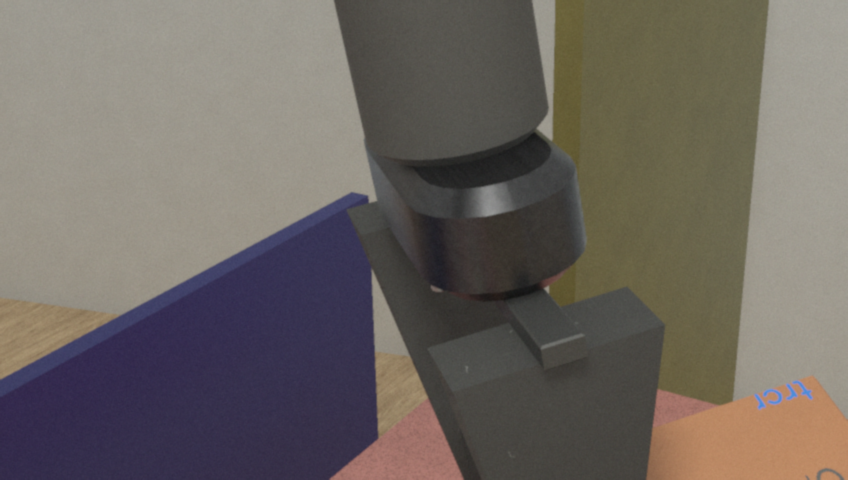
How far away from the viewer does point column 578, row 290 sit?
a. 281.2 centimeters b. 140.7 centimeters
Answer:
b
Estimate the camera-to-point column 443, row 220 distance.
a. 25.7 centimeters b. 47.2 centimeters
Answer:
a
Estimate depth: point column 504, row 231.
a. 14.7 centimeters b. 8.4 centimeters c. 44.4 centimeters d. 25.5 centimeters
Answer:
d
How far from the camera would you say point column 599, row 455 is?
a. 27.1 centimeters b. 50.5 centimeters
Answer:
a
